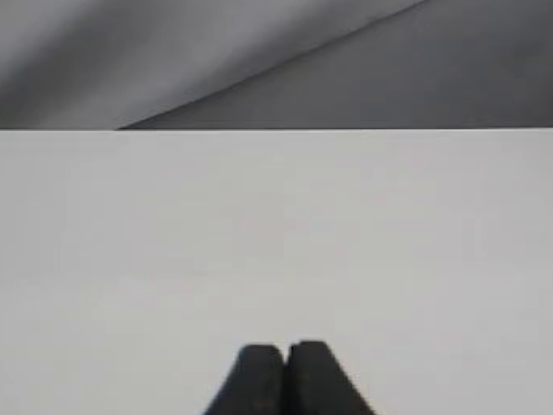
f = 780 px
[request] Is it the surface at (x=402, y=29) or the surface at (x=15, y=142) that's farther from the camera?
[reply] surface at (x=402, y=29)
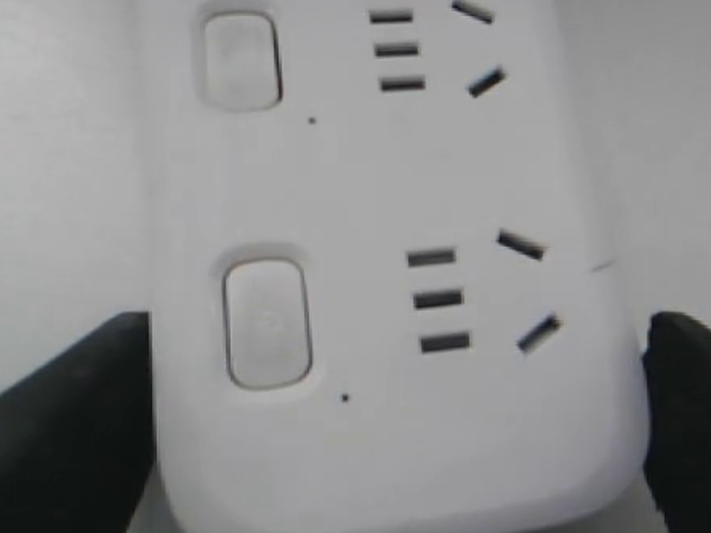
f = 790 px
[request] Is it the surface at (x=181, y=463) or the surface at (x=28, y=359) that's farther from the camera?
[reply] surface at (x=28, y=359)
